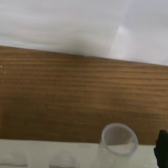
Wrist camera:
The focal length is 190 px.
i need the depth for pixel [8, 13]
I need it in centimetres. Format: JSON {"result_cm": 23.6}
What's the depth of pixel [132, 130] in this frame? I need it in centimetres. Format: JSON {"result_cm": 23.2}
Say whether pixel [91, 102] is located less than 40 cm from the camera that shot this. Format: JSON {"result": true}
What's the 3D distance pixel [132, 130] to pixel [91, 102]? I need it in centimetres. Format: JSON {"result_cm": 5.8}
How far into the scene is pixel [38, 55], counting from the camera? I need it in centimetres. Format: JSON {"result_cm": 27.9}
Work out which of pixel [136, 91] and pixel [27, 3] is closer to the camera. Format: JSON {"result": "pixel [27, 3]"}
Quick one: depth of pixel [119, 88]? I need it in centimetres. Format: JSON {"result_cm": 26.4}
